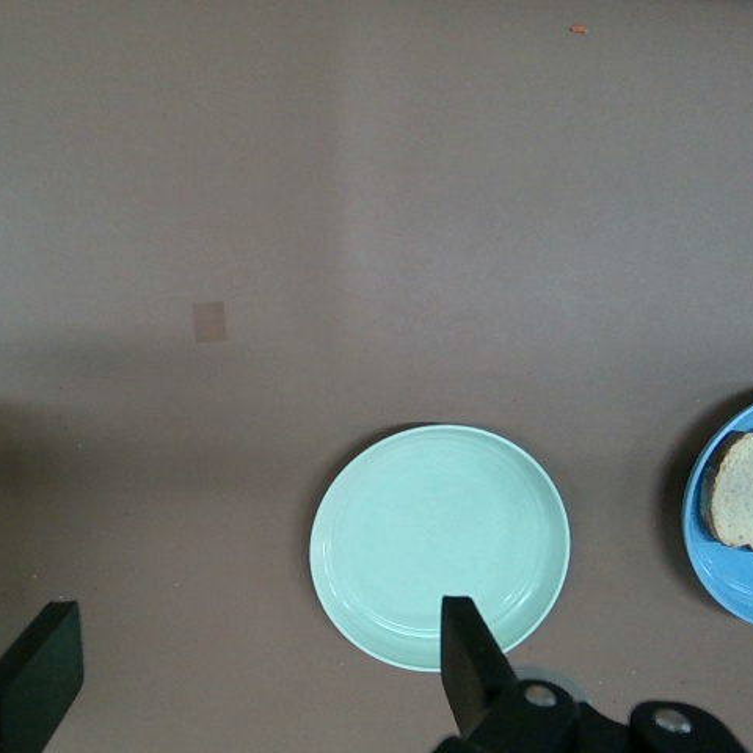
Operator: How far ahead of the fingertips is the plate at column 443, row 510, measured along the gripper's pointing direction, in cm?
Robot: Roughly 30.4 centimetres.
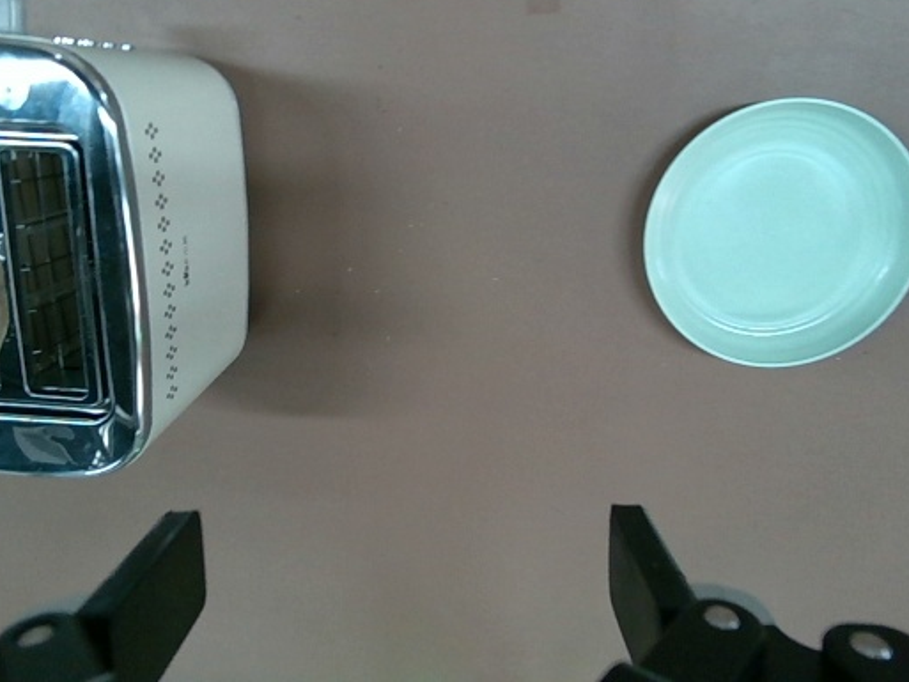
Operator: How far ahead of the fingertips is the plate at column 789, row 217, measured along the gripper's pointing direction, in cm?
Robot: Roughly 34.5 centimetres.
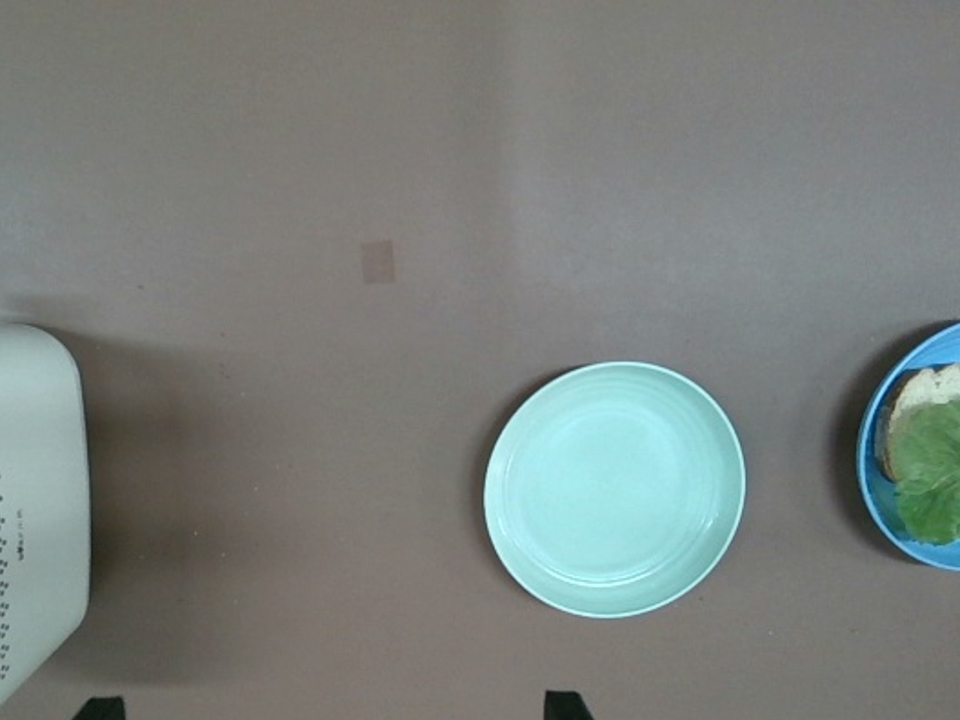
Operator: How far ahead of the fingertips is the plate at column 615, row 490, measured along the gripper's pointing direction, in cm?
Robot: Roughly 38.0 centimetres.
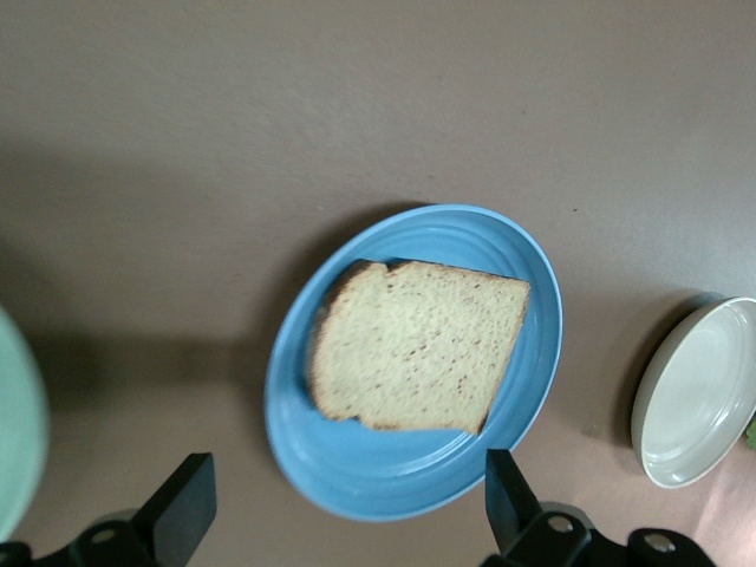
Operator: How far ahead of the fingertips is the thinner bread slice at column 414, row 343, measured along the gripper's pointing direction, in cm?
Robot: Roughly 10.6 centimetres.
